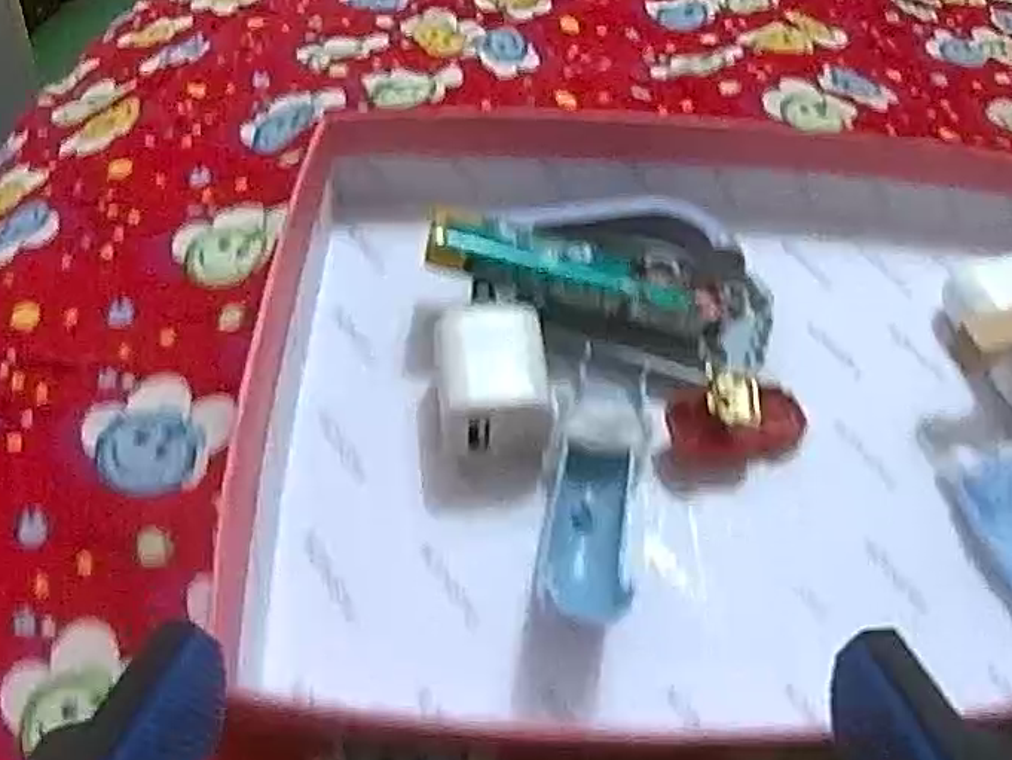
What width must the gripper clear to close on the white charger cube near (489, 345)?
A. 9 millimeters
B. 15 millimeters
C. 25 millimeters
C
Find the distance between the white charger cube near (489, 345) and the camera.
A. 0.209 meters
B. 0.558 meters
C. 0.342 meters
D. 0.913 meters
A
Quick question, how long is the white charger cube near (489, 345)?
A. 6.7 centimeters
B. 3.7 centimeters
B
